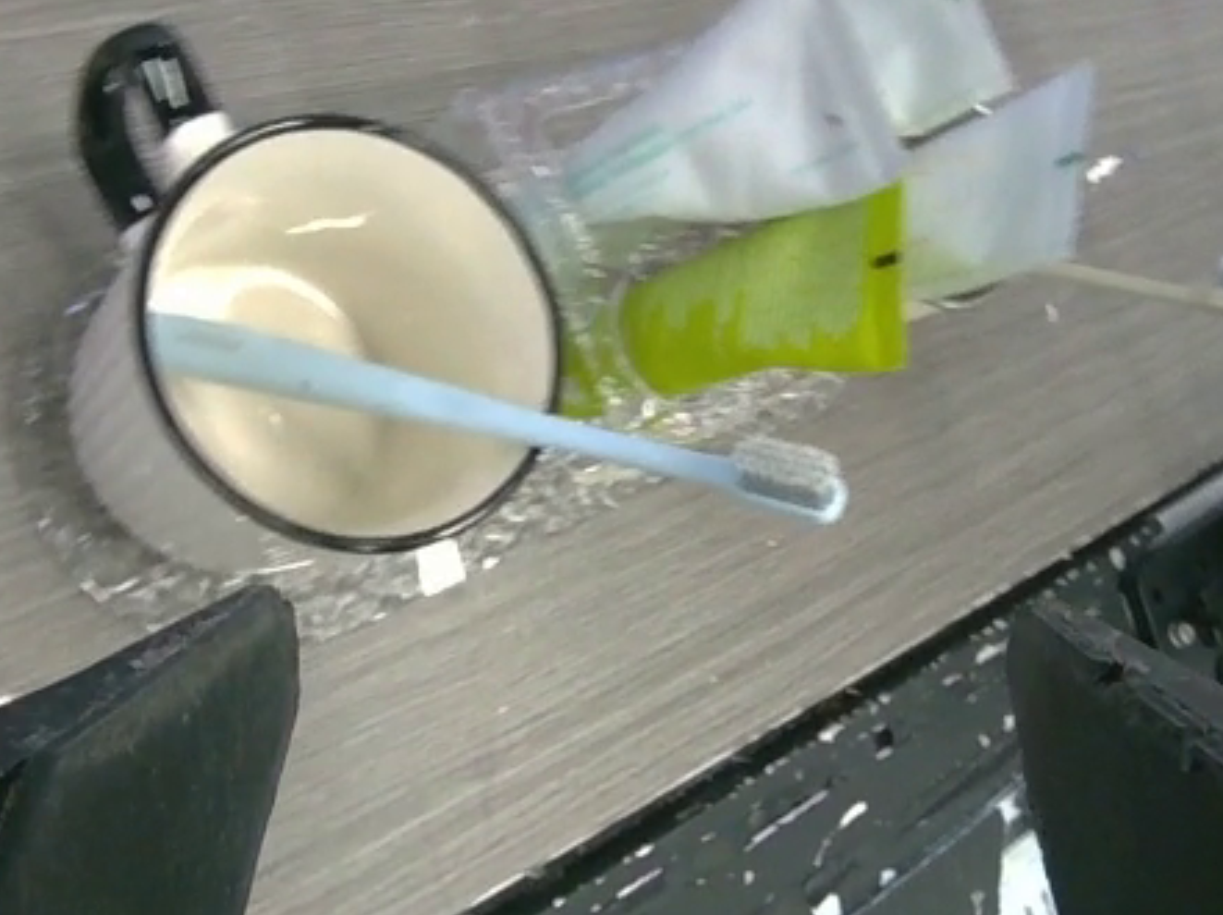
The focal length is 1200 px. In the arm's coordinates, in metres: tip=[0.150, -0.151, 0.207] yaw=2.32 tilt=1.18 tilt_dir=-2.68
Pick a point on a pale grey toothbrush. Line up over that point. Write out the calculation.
Pale grey toothbrush: at (777, 475)
Spot straight below the gripper: (229, 672)
Error right in the image ≈ 0.063 m
Error up in the image ≈ 0.034 m
Image right, in the arm's axes = (cos(yaw), sin(yaw)) = (cos(2.32), sin(2.32)) = (-0.681, 0.732)
Image up, in the arm's axes = (-sin(yaw), cos(yaw)) = (-0.732, -0.681)
Move = error right × image right + error up × image up = 0.063 × (-0.681, 0.732) + 0.034 × (-0.732, -0.681) = (-0.068, 0.023) m
Target = tip + move = (0.150, -0.151) + (-0.068, 0.023) = (0.082, -0.128) m
Distance to move = √((-0.068)² + 0.023²) = 0.072 m
Already lined up (within 0.02 m)? 0.072 ≥ 0.02, so no
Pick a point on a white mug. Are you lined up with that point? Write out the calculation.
White mug: at (311, 231)
Spot straight below the gripper: (229, 672)
Error right in the image ≈ -0.013 m (measured parallel to the ground, though from here the point appears right of the landing spot)
Error up in the image ≈ 0.086 m
Image right, in the arm's axes = (cos(yaw), sin(yaw)) = (cos(2.32), sin(2.32)) = (-0.681, 0.732)
Image up, in the arm's axes = (-sin(yaw), cos(yaw)) = (-0.732, -0.681)
Move = error right × image right + error up × image up = -0.013 × (-0.681, 0.732) + 0.086 × (-0.732, -0.681) = (-0.054, -0.068) m
Target = tip + move = (0.150, -0.151) + (-0.054, -0.068) = (0.096, -0.219) m
Distance to move = √((-0.054)² + (-0.068)²) = 0.087 m
Lined up (within 0.02 m)? 0.087 ≥ 0.02, so no
